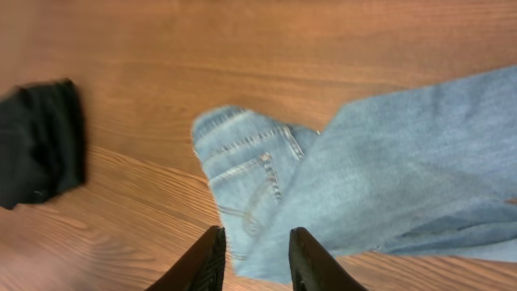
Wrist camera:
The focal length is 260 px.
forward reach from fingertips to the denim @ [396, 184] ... 225 millimetres.
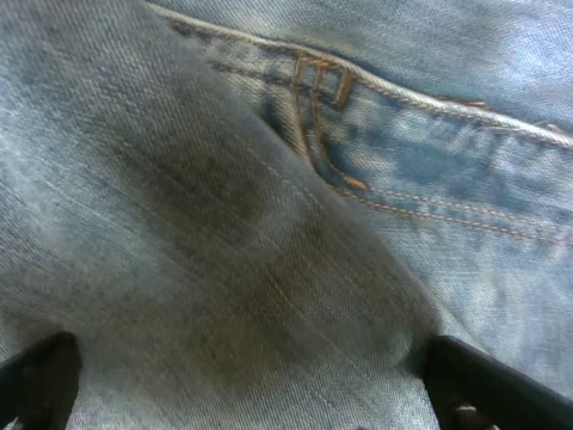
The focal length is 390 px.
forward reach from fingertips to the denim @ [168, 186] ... 12 millimetres.
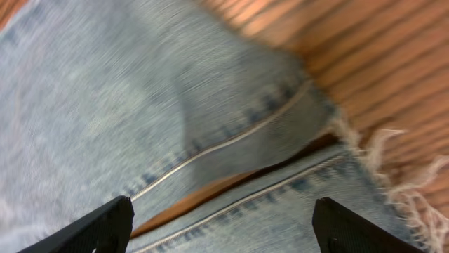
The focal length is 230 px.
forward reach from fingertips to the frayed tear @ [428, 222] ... 23 millimetres.
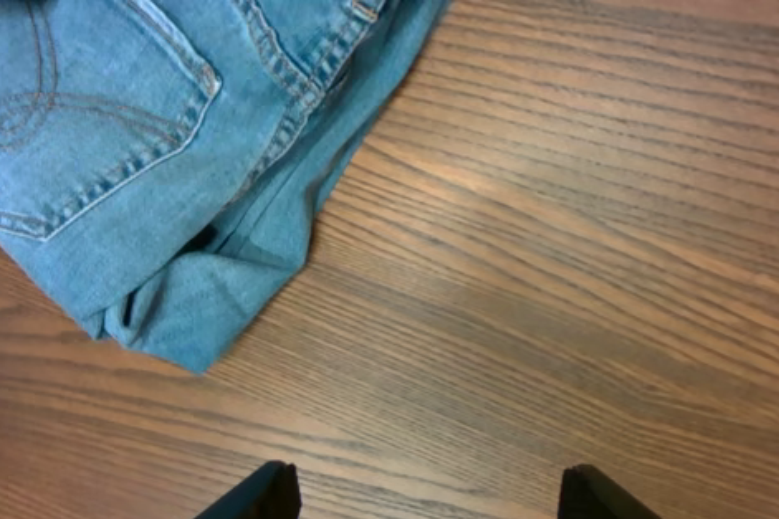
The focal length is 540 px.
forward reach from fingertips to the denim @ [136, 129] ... 227 millimetres.
